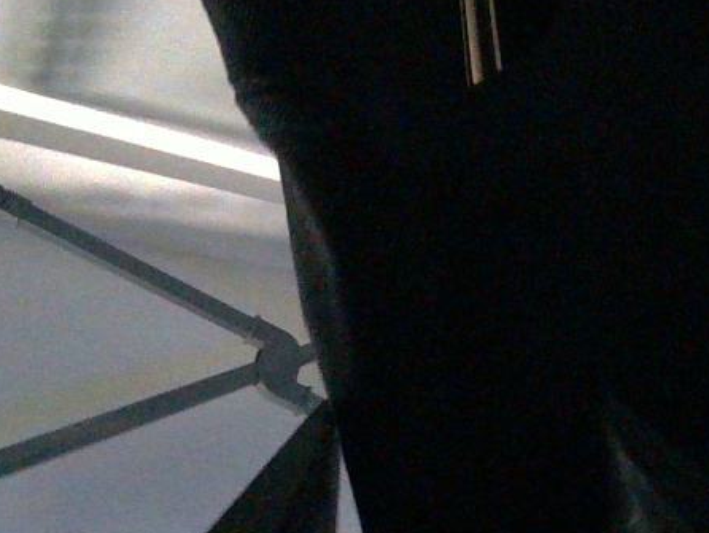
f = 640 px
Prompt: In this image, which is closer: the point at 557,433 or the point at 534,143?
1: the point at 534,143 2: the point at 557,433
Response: 2

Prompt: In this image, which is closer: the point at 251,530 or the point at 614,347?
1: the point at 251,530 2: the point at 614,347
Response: 1

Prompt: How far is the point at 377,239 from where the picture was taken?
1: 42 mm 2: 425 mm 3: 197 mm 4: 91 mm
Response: 4

